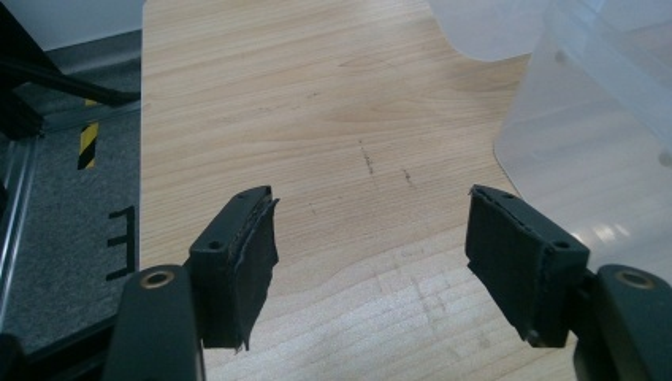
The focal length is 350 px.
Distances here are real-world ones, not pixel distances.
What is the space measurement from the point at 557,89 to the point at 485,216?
0.105m

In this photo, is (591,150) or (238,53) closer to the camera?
(591,150)

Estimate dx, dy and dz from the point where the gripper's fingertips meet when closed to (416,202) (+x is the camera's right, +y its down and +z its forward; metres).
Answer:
(0.039, 0.000, 0.097)

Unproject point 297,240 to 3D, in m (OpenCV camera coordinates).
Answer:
(-0.023, 0.030, 0.202)

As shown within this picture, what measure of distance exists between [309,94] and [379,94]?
5.4 centimetres

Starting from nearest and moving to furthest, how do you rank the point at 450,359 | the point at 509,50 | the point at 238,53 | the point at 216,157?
1. the point at 450,359
2. the point at 216,157
3. the point at 509,50
4. the point at 238,53

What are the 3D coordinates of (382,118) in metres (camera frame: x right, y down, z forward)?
(0.033, -0.052, 0.248)

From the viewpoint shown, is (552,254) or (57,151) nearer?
(552,254)

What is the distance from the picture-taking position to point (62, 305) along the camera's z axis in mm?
813

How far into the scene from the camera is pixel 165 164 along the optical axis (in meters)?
0.237

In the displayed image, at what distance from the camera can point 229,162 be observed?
0.771ft

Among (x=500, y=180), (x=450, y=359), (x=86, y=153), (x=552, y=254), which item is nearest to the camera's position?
(x=552, y=254)

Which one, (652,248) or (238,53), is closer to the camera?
(652,248)

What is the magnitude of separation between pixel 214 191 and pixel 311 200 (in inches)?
2.52

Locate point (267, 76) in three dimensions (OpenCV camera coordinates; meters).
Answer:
(-0.057, -0.092, 0.279)

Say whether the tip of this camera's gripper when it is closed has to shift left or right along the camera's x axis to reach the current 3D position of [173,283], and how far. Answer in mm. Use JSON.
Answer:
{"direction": "left", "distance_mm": 41}

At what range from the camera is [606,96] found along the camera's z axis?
136mm

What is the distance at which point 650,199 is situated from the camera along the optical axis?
0.430 ft

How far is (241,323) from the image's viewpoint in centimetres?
7.4

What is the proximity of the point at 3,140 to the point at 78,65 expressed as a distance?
35.3 centimetres

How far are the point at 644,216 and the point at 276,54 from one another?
26.7 cm

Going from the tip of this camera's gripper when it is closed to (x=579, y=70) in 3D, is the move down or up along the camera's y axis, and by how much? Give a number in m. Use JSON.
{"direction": "up", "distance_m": 0.058}

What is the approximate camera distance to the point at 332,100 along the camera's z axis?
260 mm

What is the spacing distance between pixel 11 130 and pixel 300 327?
134.6cm

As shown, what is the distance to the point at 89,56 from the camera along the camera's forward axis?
4.089 ft

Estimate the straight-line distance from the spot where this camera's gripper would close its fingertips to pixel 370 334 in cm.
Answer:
8.8

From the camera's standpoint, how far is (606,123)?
0.457 feet
